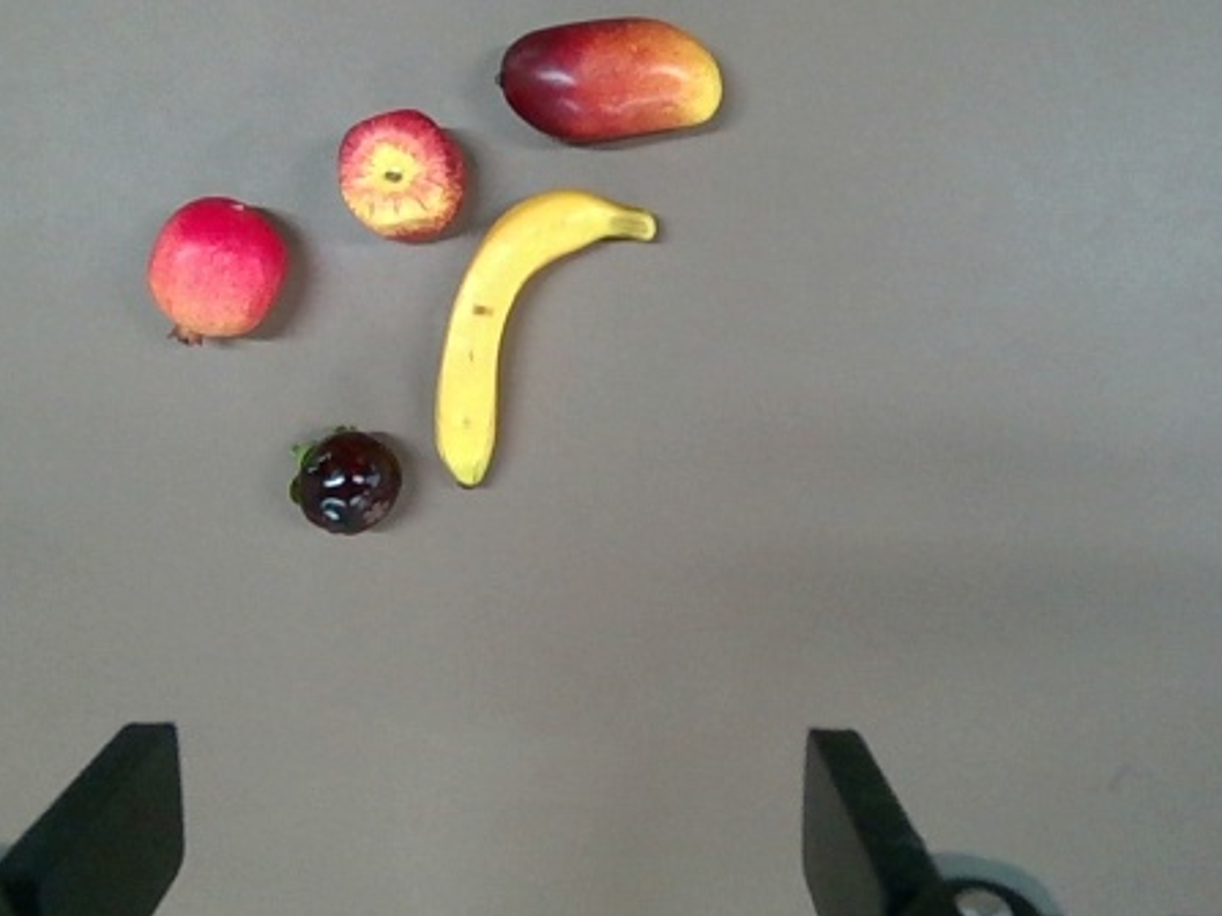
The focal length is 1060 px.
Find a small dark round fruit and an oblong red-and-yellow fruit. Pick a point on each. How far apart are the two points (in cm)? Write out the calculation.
Small dark round fruit: at (348, 479), depth ≈ 60.8 cm
Oblong red-and-yellow fruit: at (611, 80), depth ≈ 57.0 cm
Gap across the image ≈ 26.4 cm
Depth gap = 60.8 − 57.0 = 3.8 cm
Total distance = √(gap across the image² + depth gap²) = √(26.4² + 3.8²) = 26.7 cm
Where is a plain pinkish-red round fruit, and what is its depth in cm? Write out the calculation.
Pixel: (217, 269)
Edge pixels: (185, 332), (249, 205)
Size in pixels = √((249 − 185)² + (332 − 205)²) = 142 px
Physical size ≈ 8.0 cm
Distance = focal length × physical size / size in pixels = 1060 × 8.0 / 142 = 59.7 cm
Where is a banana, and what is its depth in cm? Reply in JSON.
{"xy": [493, 334], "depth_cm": 60.5}
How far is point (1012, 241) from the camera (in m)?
0.615
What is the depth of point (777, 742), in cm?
65.3
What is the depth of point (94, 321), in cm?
65.6
